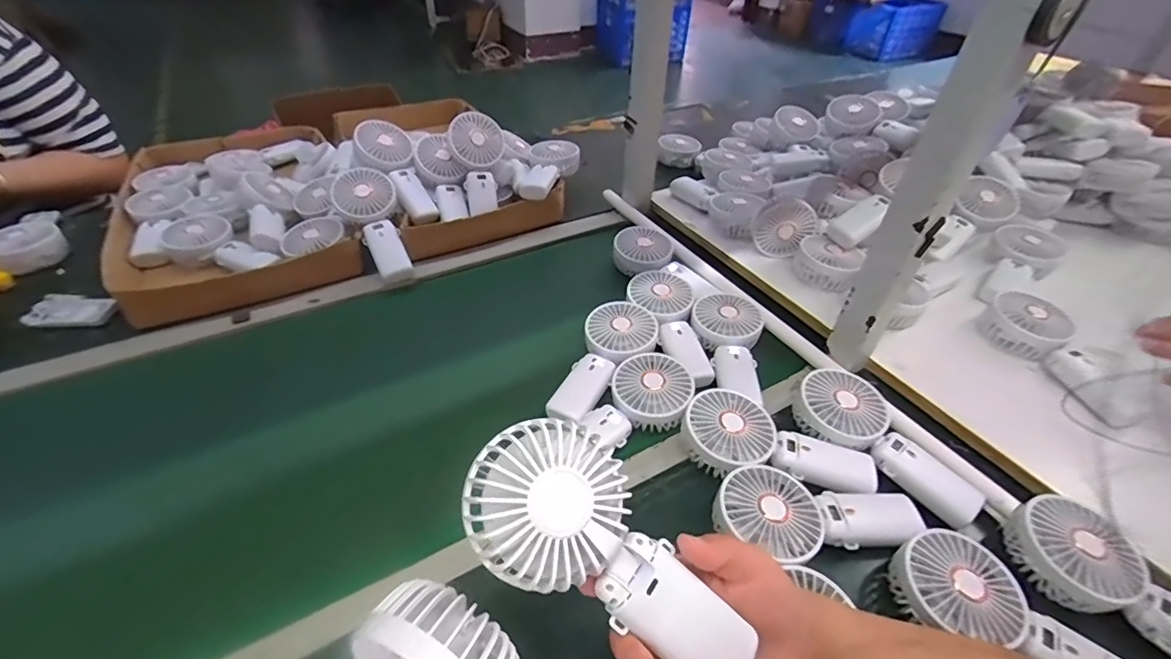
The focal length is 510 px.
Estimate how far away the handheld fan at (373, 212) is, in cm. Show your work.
Endpoints: (344, 170), (413, 277)
Real size ≈ 18.9 cm
Apparent size = √((413 − 344)² + (277 − 170)²) = 127 px
Distance = focal length × real size / apparent size = 510 × 18.9 / 127 = 75.9 cm
